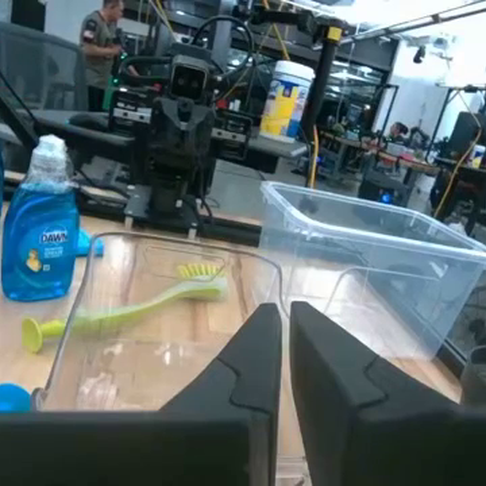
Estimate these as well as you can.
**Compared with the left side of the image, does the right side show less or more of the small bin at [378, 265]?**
more

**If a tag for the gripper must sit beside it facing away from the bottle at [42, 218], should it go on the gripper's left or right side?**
right

